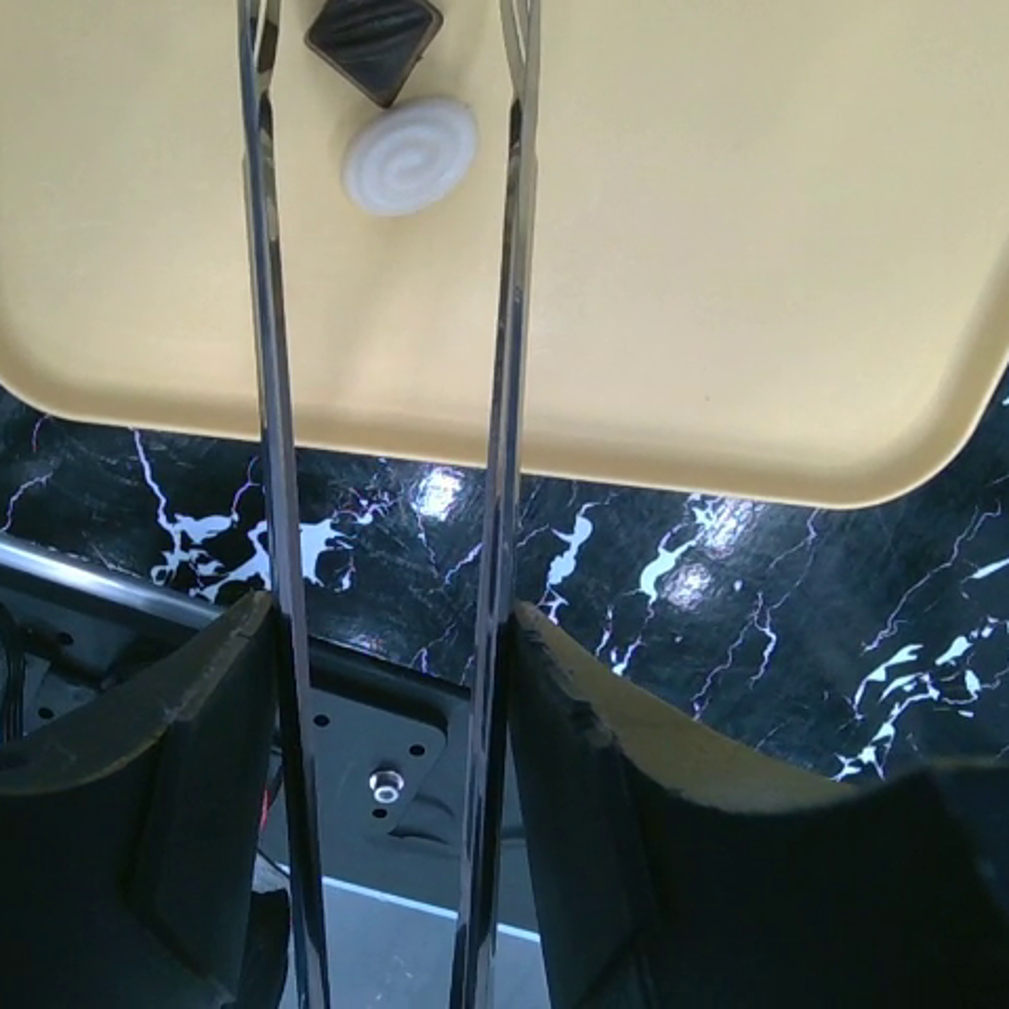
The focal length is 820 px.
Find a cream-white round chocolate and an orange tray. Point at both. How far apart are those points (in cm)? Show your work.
Cream-white round chocolate: at (408, 158), depth ≈ 21.5 cm
Orange tray: at (806, 200), depth ≈ 22.7 cm
Gap across the image ≈ 11.1 cm
Depth gap = 22.7 − 21.5 = 1.2 cm
Distance = √(gap across the image² + depth gap²) = √(11.1² + 1.2²) = 11.2 cm
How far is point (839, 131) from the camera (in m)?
0.22
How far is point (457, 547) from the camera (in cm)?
29.0
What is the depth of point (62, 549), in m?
0.29
